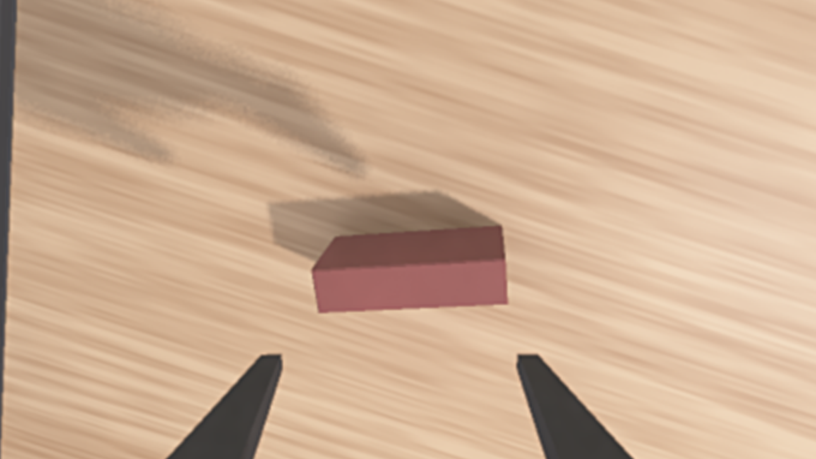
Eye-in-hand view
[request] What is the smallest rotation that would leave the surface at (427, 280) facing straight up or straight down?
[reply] Approx. 0°
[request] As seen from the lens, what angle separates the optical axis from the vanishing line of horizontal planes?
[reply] Approx. 71°
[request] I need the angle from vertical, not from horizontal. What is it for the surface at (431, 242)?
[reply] Approx. 0°
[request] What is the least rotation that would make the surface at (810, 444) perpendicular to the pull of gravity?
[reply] Approx. 0°
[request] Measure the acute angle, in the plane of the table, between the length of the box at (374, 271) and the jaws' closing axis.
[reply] Approx. 6°
